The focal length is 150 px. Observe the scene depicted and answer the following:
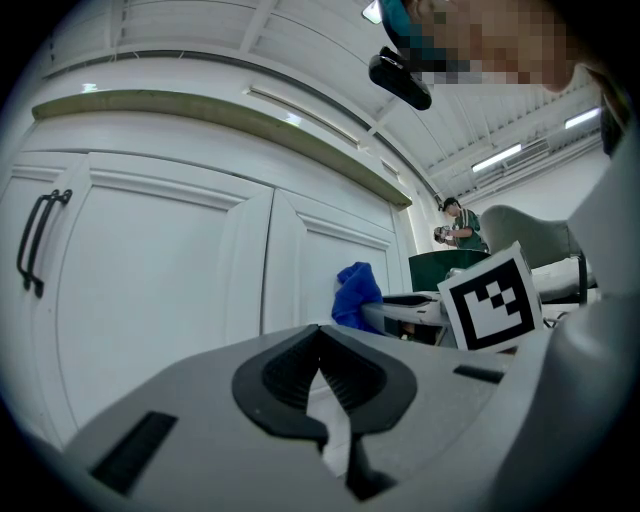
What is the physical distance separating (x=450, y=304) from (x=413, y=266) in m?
0.767

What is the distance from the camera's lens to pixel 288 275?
0.171m

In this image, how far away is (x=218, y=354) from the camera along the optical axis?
0.060 metres

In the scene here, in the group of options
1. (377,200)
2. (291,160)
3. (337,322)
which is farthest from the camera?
(377,200)

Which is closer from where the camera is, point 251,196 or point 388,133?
point 251,196

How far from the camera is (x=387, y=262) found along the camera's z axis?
0.300 metres

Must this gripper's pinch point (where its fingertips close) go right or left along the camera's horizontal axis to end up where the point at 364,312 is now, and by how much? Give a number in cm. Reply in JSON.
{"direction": "right", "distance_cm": 5.3}

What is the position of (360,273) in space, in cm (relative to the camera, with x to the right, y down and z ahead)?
(5.7, 2.4, 19.8)

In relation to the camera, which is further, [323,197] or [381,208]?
[381,208]

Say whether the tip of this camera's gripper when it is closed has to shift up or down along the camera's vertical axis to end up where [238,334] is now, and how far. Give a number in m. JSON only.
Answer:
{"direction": "down", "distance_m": 0.024}

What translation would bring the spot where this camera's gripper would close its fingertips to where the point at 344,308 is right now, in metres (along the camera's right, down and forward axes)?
(0.027, 0.017, 0.083)

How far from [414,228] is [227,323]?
2.690 meters

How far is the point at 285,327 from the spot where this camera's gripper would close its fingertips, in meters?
0.068

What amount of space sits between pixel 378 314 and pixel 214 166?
0.886 ft

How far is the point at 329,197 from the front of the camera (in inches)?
9.59

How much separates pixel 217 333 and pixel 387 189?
1.350ft

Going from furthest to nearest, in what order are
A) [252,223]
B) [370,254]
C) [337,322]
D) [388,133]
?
[388,133]
[370,254]
[337,322]
[252,223]

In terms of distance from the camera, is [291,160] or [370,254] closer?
[291,160]

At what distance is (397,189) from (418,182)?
345.3 centimetres

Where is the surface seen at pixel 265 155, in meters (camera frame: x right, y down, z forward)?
(-0.079, -0.149, 0.195)

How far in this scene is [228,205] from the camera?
6.05 inches

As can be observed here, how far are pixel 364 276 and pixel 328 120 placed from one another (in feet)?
7.258

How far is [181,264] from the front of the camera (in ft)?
0.387

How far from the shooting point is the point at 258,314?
143 millimetres

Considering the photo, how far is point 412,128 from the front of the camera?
5.854 ft

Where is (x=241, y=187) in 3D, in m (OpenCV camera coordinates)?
(-0.094, -0.083, 0.164)

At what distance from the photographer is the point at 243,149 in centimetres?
17.7
